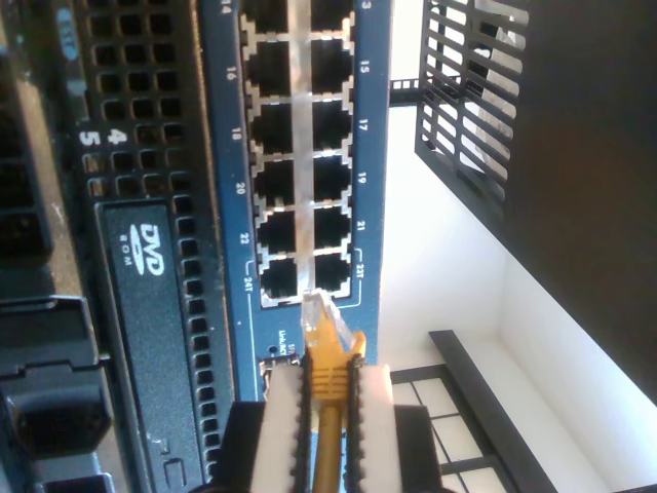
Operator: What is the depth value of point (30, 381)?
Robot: 156 mm
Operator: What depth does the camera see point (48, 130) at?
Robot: 129 mm
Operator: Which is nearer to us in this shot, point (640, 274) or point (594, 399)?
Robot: point (640, 274)
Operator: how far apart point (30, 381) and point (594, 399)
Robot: 4109 mm
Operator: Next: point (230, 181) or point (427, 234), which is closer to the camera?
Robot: point (230, 181)
